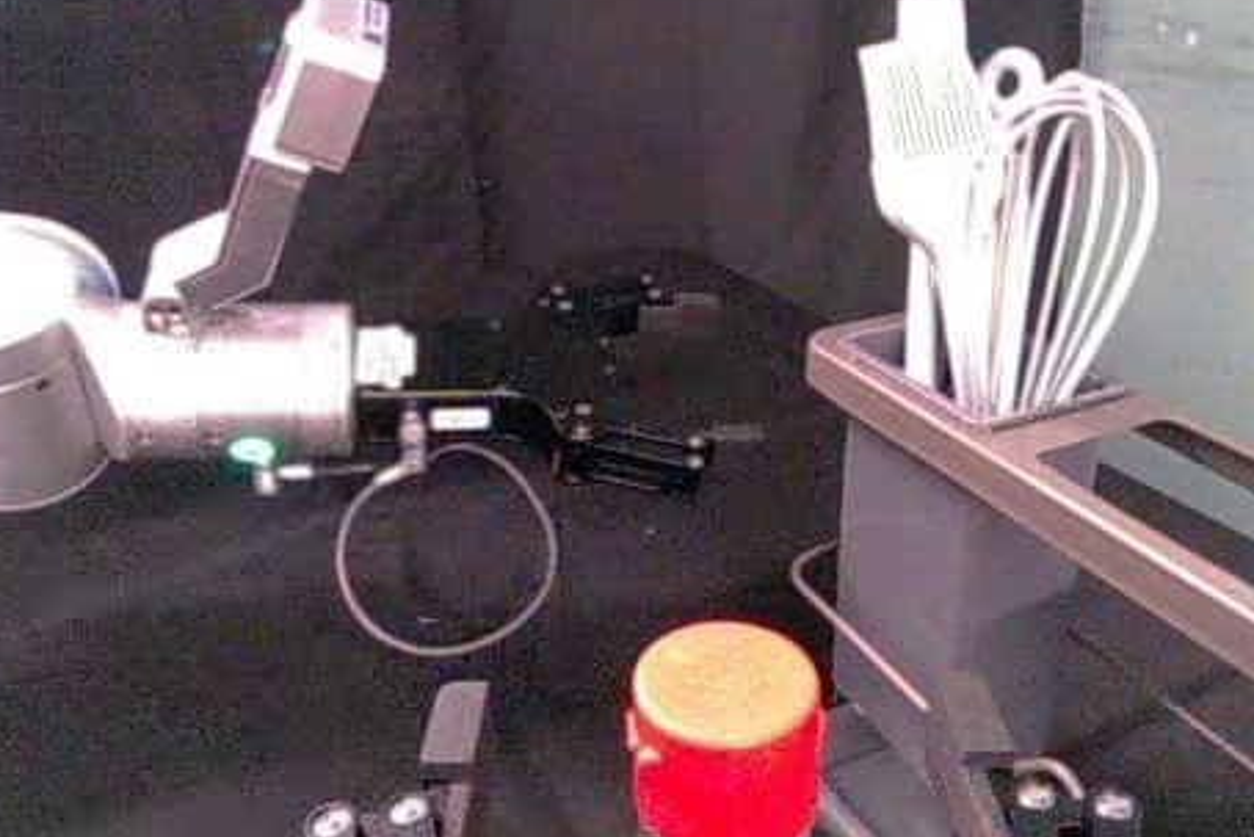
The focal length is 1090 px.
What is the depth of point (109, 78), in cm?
71.6
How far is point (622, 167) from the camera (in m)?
0.884
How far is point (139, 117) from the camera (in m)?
0.731
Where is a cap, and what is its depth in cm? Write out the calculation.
Pixel: (727, 722)
Opposite edges: (628, 741), (821, 741)
Apparent size = 821 − 628 = 193 px
Real size ≈ 2.9 cm
Distance from the camera = focal length × real size ÷ apparent size = 1090 × 2.9 ÷ 193 = 16.4 cm
